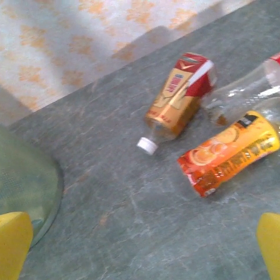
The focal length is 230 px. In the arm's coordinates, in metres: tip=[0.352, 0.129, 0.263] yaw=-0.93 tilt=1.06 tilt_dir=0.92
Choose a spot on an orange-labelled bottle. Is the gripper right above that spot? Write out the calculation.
Orange-labelled bottle: pixel (229, 154)
Where the gripper would land: (229, 256)
Offset right in the image: about 0.027 m
Offset up in the image: about 0.111 m
Image right, in the arm's axes = (cos(yaw), sin(yaw)) = (cos(-0.93), sin(-0.93)) = (0.598, -0.802)
Image up, in the arm's axes = (-sin(yaw), cos(yaw)) = (0.802, 0.598)
Move = offset right * image right + offset up * image up = 0.027 * (0.598, -0.802) + 0.111 * (0.802, 0.598) = (0.105, 0.045) m
New position = tip + move = (0.352, 0.129) + (0.105, 0.045) = (0.457, 0.174) m
Distance to move = sqrt(0.105^2 + 0.045^2) = 0.114 m
Lined up (within 0.02 m)? 0.114 >= 0.02, so no
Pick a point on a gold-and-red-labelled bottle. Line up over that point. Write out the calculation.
Gold-and-red-labelled bottle: pixel (179, 96)
Where the gripper would land: (229, 256)
Offset right in the image: about -0.027 m
Offset up in the image: about 0.223 m
Image right, in the arm's axes = (cos(yaw), sin(yaw)) = (cos(-0.93), sin(-0.93)) = (0.598, -0.802)
Image up, in the arm's axes = (-sin(yaw), cos(yaw)) = (0.802, 0.598)
Move = offset right * image right + offset up * image up = -0.027 * (0.598, -0.802) + 0.223 * (0.802, 0.598) = (0.163, 0.155) m
New position = tip + move = (0.352, 0.129) + (0.163, 0.155) = (0.515, 0.284) m
Distance to move = sqrt(0.163^2 + 0.155^2) = 0.225 m
Lined up before the move (within 0.02 m)? 0.225 >= 0.02, so no
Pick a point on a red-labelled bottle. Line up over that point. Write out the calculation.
Red-labelled bottle: pixel (269, 78)
Where the gripper would land: (229, 256)
Offset right in the image: about 0.101 m
Offset up in the image: about 0.217 m
Image right, in the arm's axes = (cos(yaw), sin(yaw)) = (cos(-0.93), sin(-0.93)) = (0.598, -0.802)
Image up, in the arm's axes = (-sin(yaw), cos(yaw)) = (0.802, 0.598)
Move = offset right * image right + offset up * image up = 0.101 * (0.598, -0.802) + 0.217 * (0.802, 0.598) = (0.234, 0.049) m
New position = tip + move = (0.352, 0.129) + (0.234, 0.049) = (0.586, 0.178) m
Distance to move = sqrt(0.234^2 + 0.049^2) = 0.239 m
Lined up before the move (within 0.02 m)? 0.239 >= 0.02, so no
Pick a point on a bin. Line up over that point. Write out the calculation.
Bin: pixel (1, 168)
Where the gripper would land: (229, 256)
Offset right in the image: about -0.279 m
Offset up in the image: about 0.113 m
Image right, in the arm's axes = (cos(yaw), sin(yaw)) = (cos(-0.93), sin(-0.93)) = (0.598, -0.802)
Image up, in the arm's axes = (-sin(yaw), cos(yaw)) = (0.802, 0.598)
Move = offset right * image right + offset up * image up = -0.279 * (0.598, -0.802) + 0.113 * (0.802, 0.598) = (-0.076, 0.291) m
New position = tip + move = (0.352, 0.129) + (-0.076, 0.291) = (0.276, 0.420) m
Distance to move = sqrt((-0.076)^2 + 0.291^2) = 0.301 m
Lined up before the move (within 0.02 m)? 0.301 >= 0.02, so no
